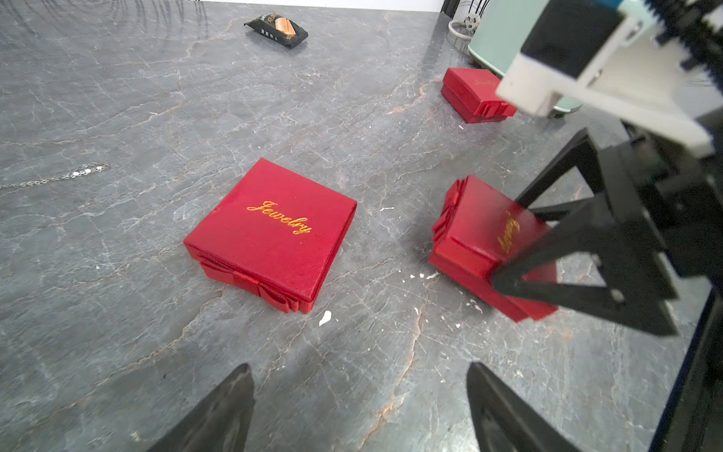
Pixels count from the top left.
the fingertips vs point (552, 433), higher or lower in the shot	higher
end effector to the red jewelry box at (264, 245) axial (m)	0.077
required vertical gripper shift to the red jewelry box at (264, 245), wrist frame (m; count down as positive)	-0.006
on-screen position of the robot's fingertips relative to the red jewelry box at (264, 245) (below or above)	below
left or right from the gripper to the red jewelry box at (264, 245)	left
